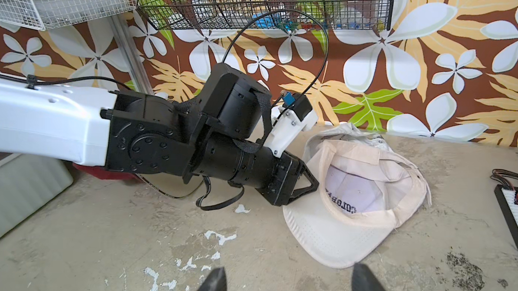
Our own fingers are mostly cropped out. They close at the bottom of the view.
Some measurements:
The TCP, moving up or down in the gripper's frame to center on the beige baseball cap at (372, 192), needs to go 21 cm down.
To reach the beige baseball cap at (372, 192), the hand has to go right.
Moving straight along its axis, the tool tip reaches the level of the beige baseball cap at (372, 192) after 33 cm.
